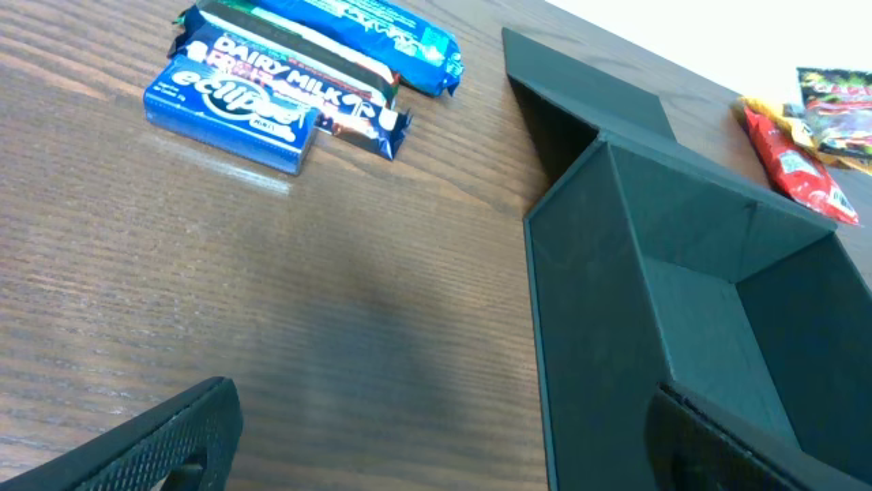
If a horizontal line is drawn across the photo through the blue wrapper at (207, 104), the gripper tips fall below it.
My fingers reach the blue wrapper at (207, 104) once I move 11.6 cm to the left, 3.8 cm up and 15.9 cm forward.
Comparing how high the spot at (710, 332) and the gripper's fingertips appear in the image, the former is higher.
